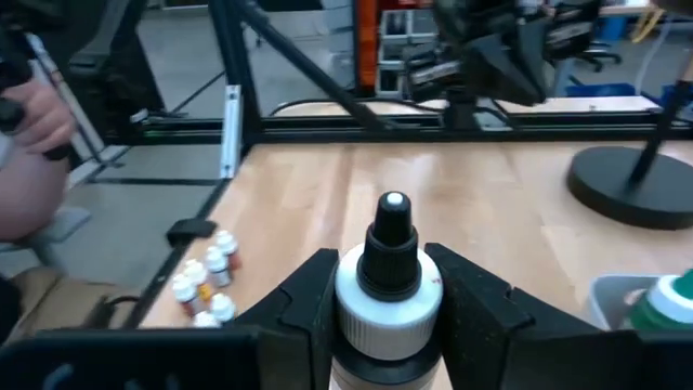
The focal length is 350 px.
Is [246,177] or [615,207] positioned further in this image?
[246,177]

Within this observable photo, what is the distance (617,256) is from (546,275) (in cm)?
8.7

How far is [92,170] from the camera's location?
221.4 centimetres

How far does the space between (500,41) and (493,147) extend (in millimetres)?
275

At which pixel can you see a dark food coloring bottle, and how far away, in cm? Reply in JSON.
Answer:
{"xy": [391, 284], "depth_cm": 7.9}

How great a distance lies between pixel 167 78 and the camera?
3287mm

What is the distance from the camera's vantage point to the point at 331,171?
0.537 meters

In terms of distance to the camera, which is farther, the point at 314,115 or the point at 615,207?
the point at 314,115

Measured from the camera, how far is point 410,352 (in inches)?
3.26

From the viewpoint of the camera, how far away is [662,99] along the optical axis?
7.436 ft

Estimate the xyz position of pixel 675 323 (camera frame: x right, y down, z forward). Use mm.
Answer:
(200, 78, 214)

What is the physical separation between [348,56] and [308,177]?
216.4cm

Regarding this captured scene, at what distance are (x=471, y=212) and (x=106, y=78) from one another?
60.4 cm

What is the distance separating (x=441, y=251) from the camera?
9.8cm

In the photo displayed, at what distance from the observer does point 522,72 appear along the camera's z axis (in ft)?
0.978

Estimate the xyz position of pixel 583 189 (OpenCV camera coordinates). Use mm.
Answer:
(294, -9, 436)

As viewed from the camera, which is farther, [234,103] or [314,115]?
[314,115]

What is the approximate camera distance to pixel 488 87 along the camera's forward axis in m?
0.321
